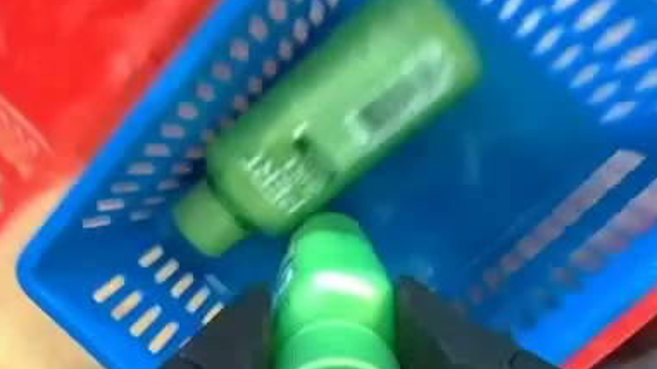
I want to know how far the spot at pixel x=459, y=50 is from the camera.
Estimated at 6.2 inches.
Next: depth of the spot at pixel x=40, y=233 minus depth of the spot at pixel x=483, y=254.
Just about -1.7 inches.
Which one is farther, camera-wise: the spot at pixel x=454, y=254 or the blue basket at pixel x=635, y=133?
The spot at pixel x=454, y=254 lies farther out.
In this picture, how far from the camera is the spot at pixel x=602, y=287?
About 5.2 inches from the camera.
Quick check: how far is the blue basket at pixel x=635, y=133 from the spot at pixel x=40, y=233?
Just about 6.4 inches.
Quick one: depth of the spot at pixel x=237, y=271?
It's roughly 7.5 inches from the lens.
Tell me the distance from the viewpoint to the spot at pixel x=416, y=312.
Around 3.5 inches.
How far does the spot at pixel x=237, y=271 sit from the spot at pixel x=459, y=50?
My estimate is 3.9 inches.
